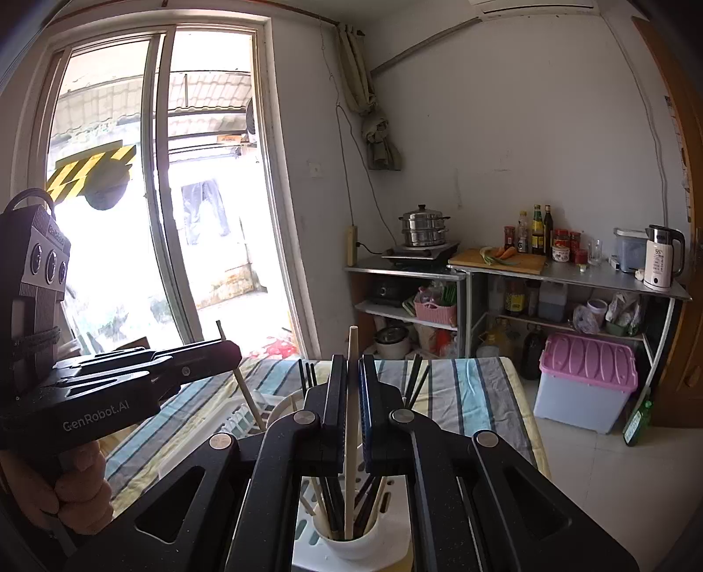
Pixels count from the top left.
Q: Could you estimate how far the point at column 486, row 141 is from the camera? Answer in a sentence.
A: The z-distance from the camera to the point at column 486, row 141 is 1.220 meters.
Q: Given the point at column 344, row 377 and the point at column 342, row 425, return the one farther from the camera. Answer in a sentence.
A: Comparing the point at column 342, row 425 and the point at column 344, row 377, the more distant object is the point at column 344, row 377.
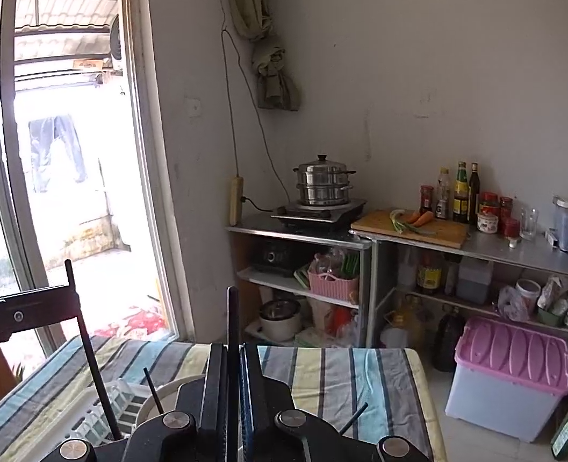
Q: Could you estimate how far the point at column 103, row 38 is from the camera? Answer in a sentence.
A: The z-distance from the camera to the point at column 103, row 38 is 2.492 meters.
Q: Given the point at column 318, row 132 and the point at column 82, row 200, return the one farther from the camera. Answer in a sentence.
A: Comparing the point at column 82, row 200 and the point at column 318, row 132, the more distant object is the point at column 82, row 200.
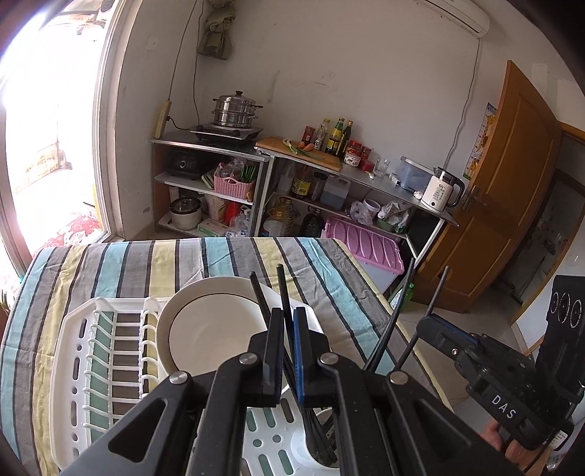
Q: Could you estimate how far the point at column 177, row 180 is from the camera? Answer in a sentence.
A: The z-distance from the camera to the point at column 177, row 180 is 1.216 meters.
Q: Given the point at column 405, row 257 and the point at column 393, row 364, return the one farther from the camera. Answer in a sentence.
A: Comparing the point at column 393, row 364 and the point at column 405, row 257, the more distant object is the point at column 405, row 257.
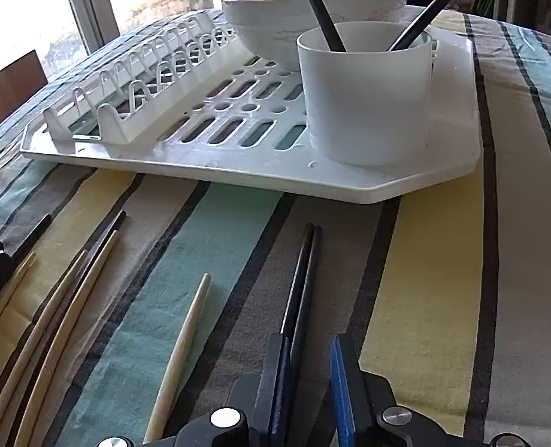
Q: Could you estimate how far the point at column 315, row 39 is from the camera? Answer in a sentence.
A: The z-distance from the camera to the point at column 315, row 39 is 0.185 meters.
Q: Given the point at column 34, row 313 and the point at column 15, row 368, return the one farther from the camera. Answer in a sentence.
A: Comparing the point at column 15, row 368 and the point at column 34, row 313, the more distant object is the point at column 34, row 313.
